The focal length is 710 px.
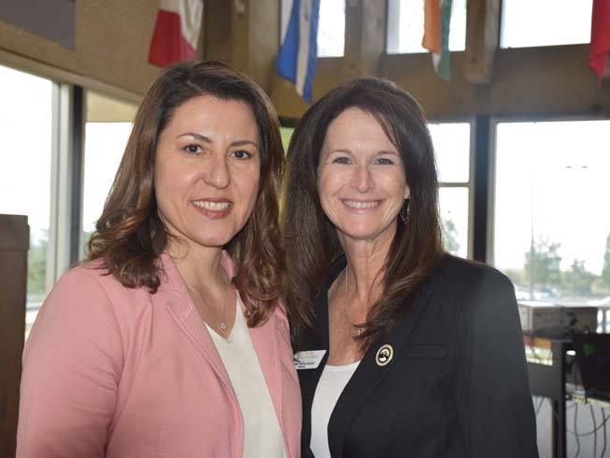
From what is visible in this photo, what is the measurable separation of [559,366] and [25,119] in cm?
414

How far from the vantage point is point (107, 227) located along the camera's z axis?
5.12ft

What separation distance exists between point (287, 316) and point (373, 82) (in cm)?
72

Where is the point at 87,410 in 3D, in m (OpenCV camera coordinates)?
(-0.39, 0.33, 1.29)

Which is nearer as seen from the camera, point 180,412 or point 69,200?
point 180,412

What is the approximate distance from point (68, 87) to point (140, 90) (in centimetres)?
102

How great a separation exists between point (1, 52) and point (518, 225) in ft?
18.5

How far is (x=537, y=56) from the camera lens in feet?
26.0

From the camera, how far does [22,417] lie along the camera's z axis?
4.17 ft

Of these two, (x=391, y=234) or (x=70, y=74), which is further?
(x=70, y=74)

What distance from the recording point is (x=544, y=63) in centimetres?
787

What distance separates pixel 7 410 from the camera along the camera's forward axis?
4.96 ft

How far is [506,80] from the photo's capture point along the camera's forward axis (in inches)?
316

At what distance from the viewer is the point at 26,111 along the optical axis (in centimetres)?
543

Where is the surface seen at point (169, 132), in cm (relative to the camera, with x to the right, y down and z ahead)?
(-30, -22, 160)

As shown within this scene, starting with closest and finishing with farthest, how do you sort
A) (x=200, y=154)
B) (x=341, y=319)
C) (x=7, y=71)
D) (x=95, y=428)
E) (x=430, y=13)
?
(x=95, y=428), (x=200, y=154), (x=341, y=319), (x=7, y=71), (x=430, y=13)

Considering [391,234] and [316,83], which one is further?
[316,83]

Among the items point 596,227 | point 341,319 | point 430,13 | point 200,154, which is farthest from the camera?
point 596,227

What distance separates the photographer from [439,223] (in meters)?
2.04

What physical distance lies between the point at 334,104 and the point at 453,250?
6527mm

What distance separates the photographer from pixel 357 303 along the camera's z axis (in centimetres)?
208

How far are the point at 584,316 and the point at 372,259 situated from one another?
292 cm

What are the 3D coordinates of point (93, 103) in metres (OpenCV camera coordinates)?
(-1.85, -1.09, 6.25)
